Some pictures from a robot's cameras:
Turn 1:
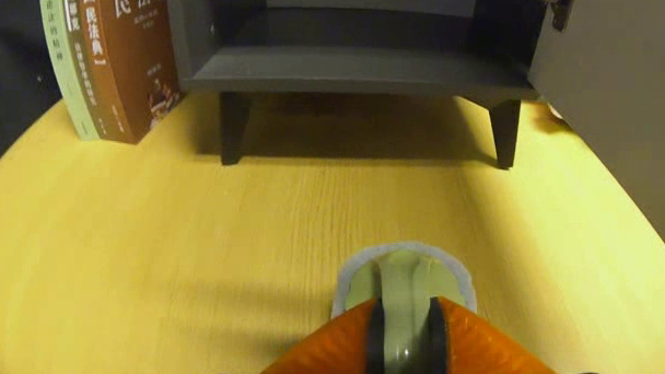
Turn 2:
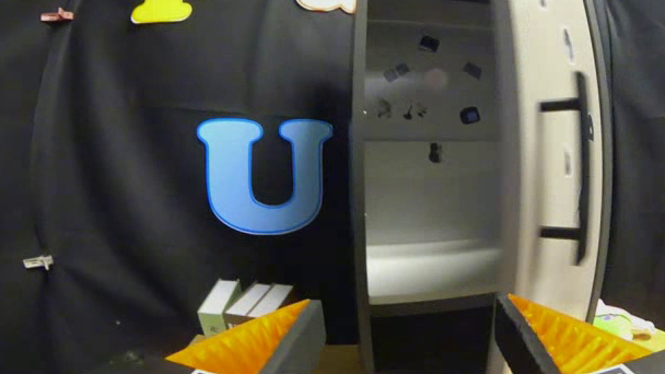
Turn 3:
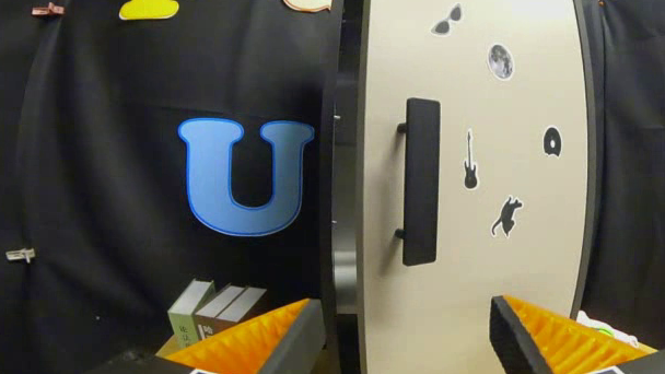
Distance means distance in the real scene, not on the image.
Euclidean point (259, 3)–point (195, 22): 17.8 centimeters
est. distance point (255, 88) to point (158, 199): 39.6 centimeters
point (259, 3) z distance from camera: 78.0 centimeters
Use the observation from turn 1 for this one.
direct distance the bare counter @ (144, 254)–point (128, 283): 3.9 centimeters
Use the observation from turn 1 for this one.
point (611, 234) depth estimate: 28.6 centimeters
